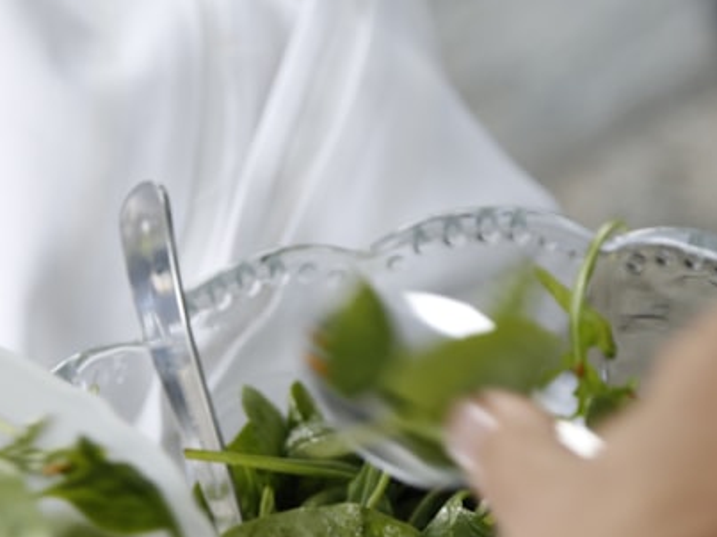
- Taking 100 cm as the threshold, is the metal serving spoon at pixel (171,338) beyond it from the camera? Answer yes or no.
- No
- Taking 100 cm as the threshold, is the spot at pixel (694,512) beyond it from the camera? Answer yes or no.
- No
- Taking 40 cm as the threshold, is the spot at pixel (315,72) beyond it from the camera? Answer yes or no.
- Yes
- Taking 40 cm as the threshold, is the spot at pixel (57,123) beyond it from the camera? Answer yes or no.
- Yes
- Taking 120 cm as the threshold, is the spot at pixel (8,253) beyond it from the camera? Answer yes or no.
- No
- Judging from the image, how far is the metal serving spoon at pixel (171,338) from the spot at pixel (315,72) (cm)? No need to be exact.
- Roughly 24 cm
